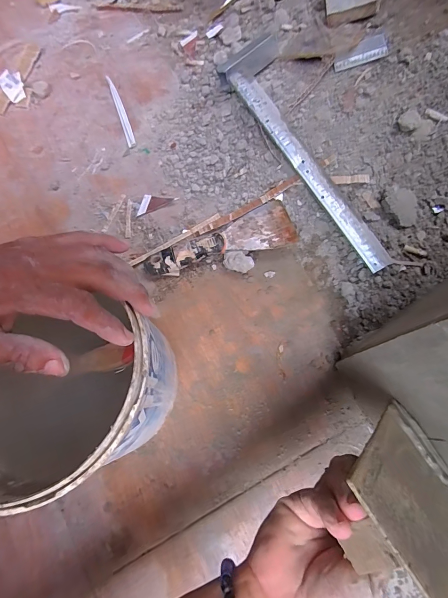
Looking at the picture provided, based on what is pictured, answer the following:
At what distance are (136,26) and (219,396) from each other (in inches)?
24.57

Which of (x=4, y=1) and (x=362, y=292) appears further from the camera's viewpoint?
(x=4, y=1)

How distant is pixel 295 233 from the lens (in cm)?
43.5

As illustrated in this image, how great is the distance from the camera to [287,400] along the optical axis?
0.404 meters

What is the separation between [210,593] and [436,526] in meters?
0.158

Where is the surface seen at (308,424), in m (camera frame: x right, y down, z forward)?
(0.101, 0.151, 0.396)

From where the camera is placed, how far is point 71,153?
0.502 metres

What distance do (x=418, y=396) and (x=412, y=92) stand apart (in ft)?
1.333

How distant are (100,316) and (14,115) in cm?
49.6

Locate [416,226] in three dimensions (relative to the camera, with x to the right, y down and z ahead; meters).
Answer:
(0.258, -0.097, 0.442)

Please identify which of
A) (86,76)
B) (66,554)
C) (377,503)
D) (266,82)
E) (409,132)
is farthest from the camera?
(86,76)

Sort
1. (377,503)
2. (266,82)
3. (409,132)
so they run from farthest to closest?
(266,82), (409,132), (377,503)

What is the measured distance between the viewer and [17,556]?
14.27 inches

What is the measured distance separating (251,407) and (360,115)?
0.411 metres

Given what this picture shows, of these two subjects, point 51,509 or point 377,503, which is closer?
point 377,503

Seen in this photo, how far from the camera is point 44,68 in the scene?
539 millimetres

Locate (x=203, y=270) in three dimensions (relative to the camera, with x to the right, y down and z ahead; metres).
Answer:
(-0.029, -0.038, 0.450)

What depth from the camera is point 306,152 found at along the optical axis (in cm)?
43.2

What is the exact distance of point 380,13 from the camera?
18.81 inches

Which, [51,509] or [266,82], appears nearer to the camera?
[51,509]

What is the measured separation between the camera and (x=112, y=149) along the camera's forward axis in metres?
0.501

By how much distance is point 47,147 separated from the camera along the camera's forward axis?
19.87 inches
